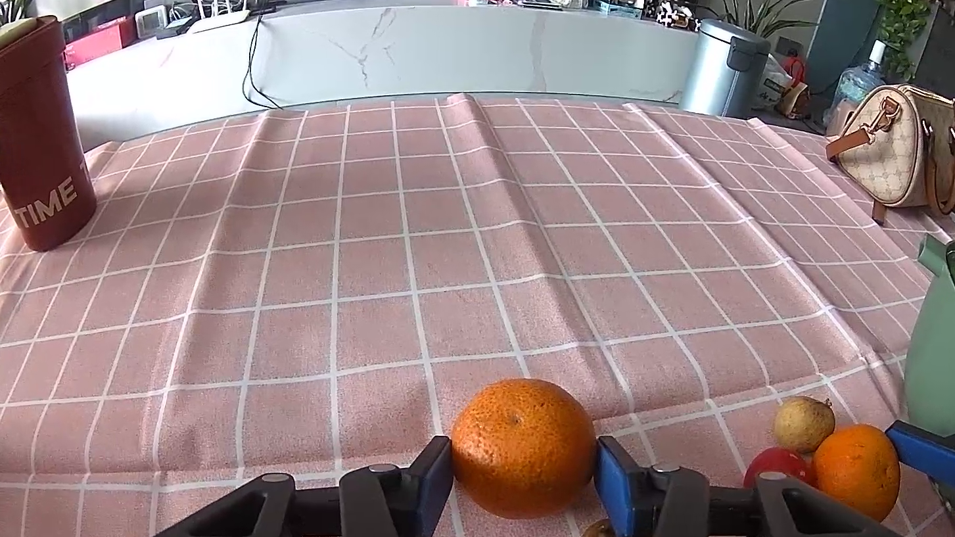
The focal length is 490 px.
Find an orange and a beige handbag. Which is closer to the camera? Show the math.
Orange: pixel (524, 439), depth: about 13.0 cm
Beige handbag: pixel (904, 145), depth: about 35.4 cm
Compare the depths: 13.0 < 35.4
Closer to the camera: orange
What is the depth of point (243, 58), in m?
1.108
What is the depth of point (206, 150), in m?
0.303
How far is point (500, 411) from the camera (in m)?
0.136
